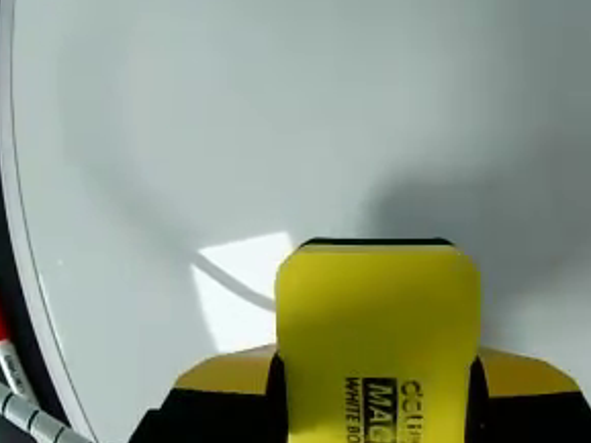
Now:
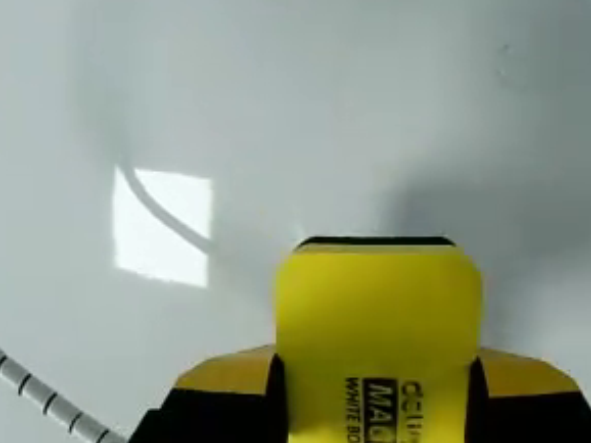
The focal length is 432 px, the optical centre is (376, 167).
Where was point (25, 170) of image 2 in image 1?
[178, 32]
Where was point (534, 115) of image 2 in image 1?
out of view
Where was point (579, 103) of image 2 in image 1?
out of view
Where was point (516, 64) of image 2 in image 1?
out of view
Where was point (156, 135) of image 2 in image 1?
out of view
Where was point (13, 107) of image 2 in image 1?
out of view
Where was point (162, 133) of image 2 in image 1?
out of view
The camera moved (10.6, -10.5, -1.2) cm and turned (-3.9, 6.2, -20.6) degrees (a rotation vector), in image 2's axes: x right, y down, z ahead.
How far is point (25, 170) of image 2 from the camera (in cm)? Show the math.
In image 1: (178, 32)
Lens distortion: too large to triangulate
Depth: about 17.1 cm
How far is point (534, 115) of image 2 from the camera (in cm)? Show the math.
In image 1: out of view, so can't triangulate
Depth: about 18.4 cm
